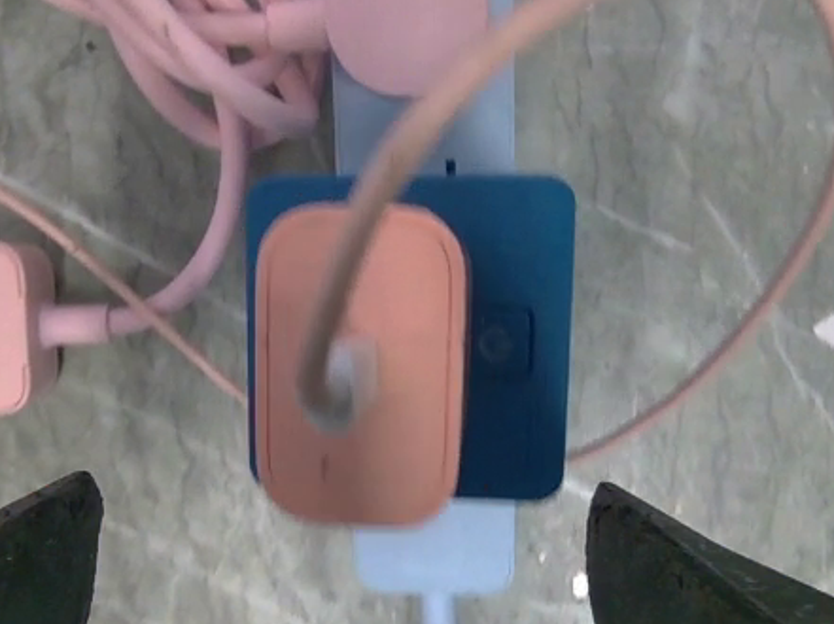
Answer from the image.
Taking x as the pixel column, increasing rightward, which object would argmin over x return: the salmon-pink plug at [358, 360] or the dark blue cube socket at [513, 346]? the salmon-pink plug
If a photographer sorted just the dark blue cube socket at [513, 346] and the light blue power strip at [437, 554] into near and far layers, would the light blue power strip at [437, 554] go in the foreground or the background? the background
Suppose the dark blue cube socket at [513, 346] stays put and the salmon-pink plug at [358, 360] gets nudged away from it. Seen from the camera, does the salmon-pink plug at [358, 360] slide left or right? left
